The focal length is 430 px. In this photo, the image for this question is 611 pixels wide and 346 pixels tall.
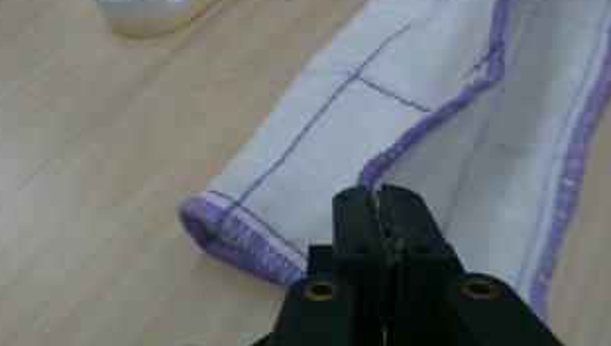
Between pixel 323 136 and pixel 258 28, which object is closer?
pixel 323 136

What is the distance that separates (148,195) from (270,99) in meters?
0.074

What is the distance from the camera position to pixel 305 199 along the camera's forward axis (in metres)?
0.162

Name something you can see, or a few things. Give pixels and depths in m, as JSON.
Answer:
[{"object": "cloth", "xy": [474, 103], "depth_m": 0.188}]

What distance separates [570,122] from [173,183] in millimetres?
176

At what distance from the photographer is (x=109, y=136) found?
8.71 inches

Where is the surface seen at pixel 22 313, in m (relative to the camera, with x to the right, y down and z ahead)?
(-0.107, 0.054, 0.168)

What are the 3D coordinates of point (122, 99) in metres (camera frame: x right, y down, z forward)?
(-0.097, -0.039, 0.238)

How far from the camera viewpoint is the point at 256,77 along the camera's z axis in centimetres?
23.1

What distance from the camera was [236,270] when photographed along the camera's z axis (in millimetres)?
164

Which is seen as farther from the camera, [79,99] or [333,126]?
[79,99]

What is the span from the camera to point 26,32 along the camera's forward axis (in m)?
0.296

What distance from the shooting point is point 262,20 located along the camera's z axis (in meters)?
0.262

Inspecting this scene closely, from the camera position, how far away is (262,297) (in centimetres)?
15.5

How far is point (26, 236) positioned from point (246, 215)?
0.355ft

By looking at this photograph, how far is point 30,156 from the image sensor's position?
0.222 metres

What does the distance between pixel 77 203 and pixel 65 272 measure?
0.034m

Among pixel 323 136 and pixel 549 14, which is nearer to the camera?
pixel 323 136
